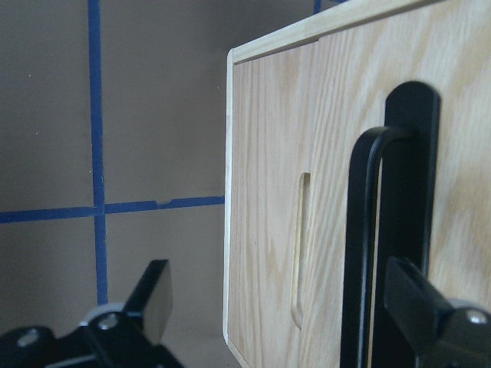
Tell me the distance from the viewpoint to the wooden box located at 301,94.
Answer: Its depth is about 25.9cm.
